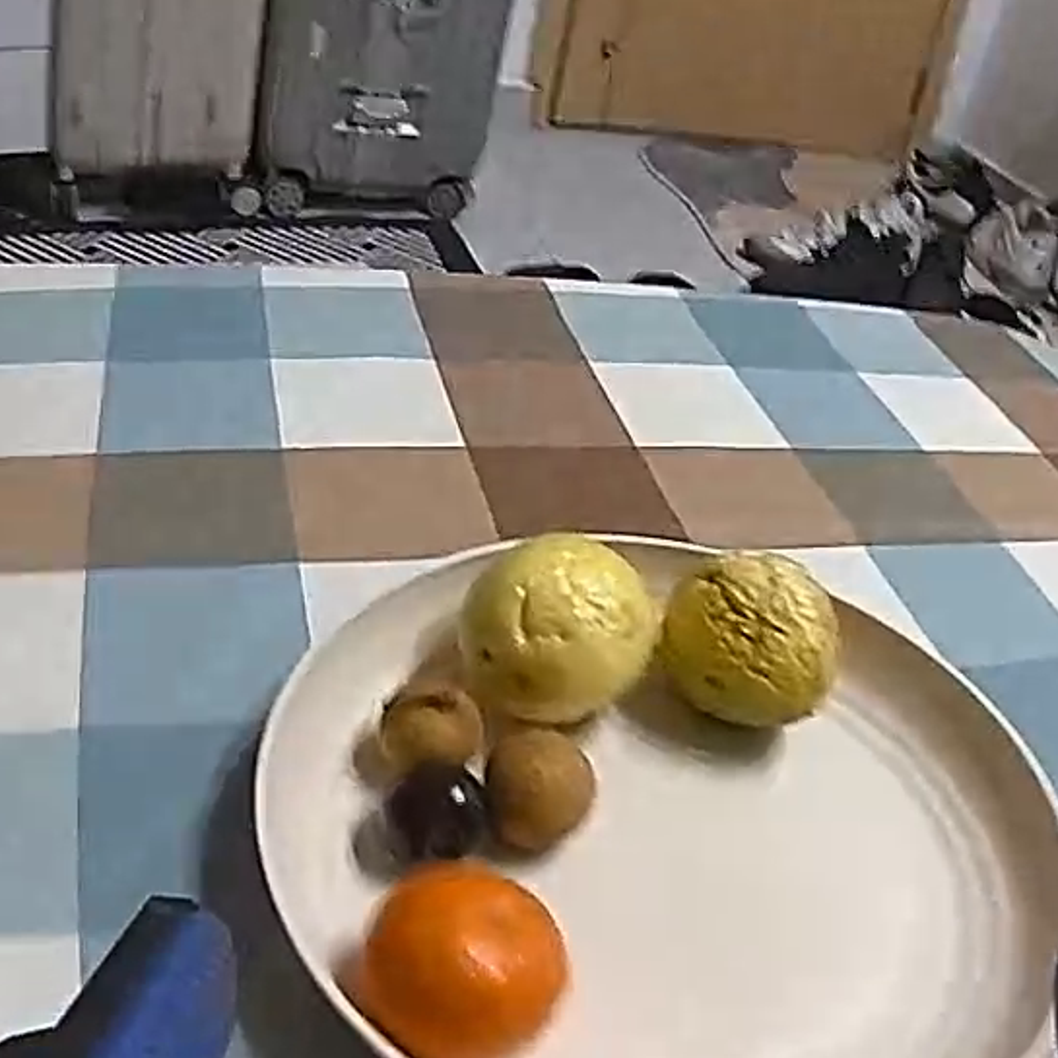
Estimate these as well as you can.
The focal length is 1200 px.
Operator: How much is the width of the mandarin seen at (462, 959) (inches)?
Robot: 1.8in.
Operator: Please determine how far apart the mandarin seen at (462, 959) and the cream plate seen at (820, 925) are. [inches]
Robot: 4.6in.
Operator: How far away from the viewer does the dark purple fruit seen at (441, 810) sit (inches)?
Robot: 11.9in.
Operator: At what distance from the camera does the mandarin seen at (462, 959) appear (inches)?
Robot: 9.9in.
